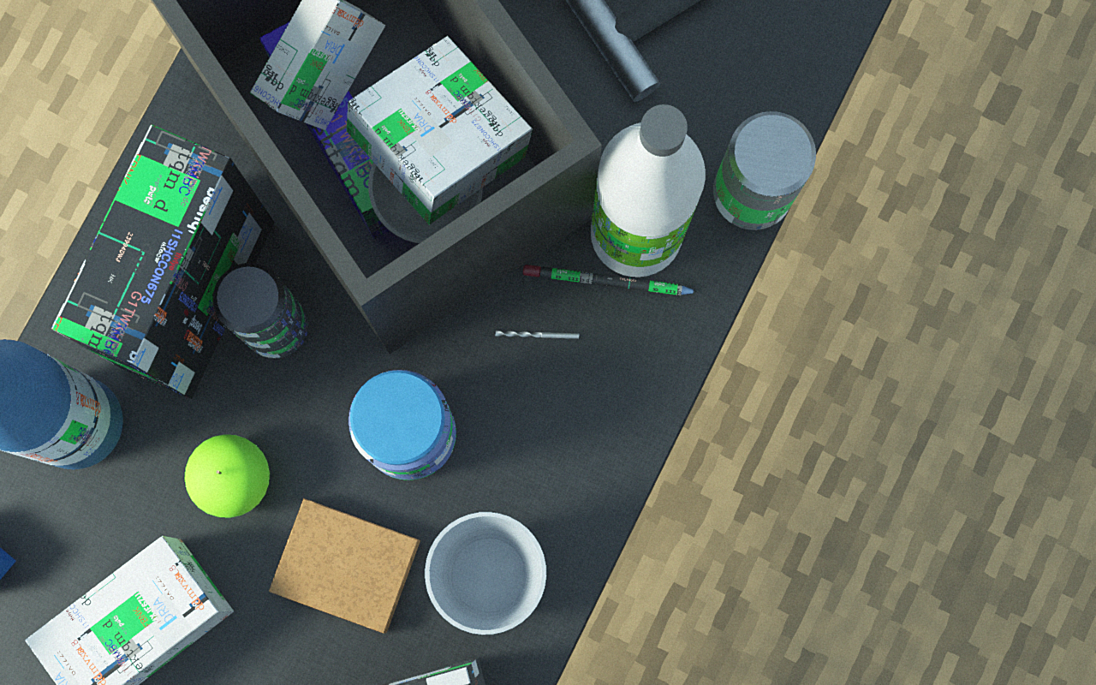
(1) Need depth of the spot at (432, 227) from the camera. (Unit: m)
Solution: 1.27 m
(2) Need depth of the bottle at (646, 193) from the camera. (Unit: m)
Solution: 1.14 m
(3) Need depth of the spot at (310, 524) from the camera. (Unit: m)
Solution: 1.30 m
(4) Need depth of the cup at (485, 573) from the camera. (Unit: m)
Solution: 1.32 m
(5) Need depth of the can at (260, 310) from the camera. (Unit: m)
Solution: 1.22 m
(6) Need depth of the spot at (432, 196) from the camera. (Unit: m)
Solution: 1.18 m
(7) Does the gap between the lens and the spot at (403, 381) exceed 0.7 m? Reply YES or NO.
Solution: YES
